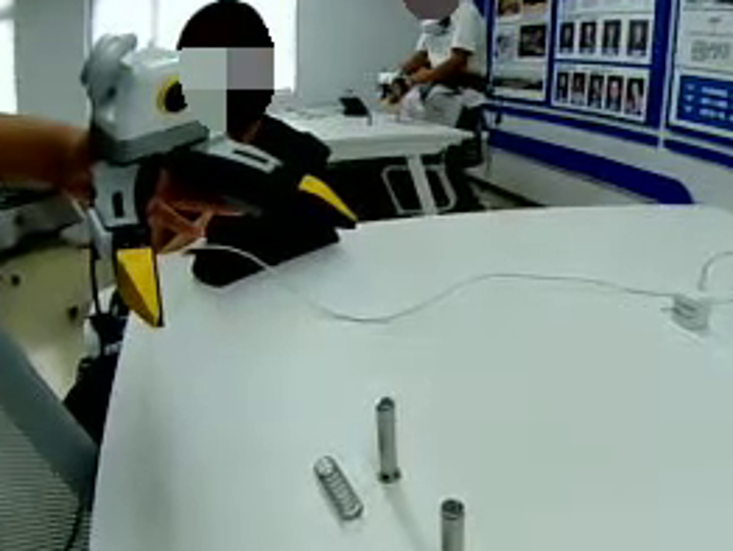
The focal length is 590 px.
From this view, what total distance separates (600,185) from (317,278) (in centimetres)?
313.6

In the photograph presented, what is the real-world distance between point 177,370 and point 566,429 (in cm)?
35.7

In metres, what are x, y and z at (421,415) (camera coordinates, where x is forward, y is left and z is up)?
(0.443, -0.041, -0.107)

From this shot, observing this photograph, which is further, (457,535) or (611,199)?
(611,199)

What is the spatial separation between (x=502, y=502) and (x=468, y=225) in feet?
2.214

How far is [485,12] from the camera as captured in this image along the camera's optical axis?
14.995 ft

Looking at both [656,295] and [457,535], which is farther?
[656,295]

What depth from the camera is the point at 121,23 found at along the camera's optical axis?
4.142 meters

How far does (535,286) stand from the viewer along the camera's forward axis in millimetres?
695

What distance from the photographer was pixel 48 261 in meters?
3.899

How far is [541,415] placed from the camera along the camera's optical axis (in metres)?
0.431

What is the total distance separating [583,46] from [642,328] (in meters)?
3.371

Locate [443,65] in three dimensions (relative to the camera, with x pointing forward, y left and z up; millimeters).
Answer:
(2794, -334, 1050)

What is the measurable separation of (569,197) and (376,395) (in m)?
3.632

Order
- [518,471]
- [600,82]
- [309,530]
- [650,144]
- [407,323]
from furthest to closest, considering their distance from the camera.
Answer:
[600,82], [650,144], [407,323], [518,471], [309,530]

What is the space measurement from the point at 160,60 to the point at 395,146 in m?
2.083

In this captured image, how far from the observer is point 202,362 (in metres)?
0.551

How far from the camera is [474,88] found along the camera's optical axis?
2901 millimetres

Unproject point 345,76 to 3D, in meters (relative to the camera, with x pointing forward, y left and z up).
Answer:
(4.691, 0.225, 1.638)

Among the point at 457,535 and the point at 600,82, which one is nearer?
the point at 457,535

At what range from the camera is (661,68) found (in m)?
2.748

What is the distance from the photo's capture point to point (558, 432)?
1.337 ft

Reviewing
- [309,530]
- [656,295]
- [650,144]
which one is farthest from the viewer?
[650,144]
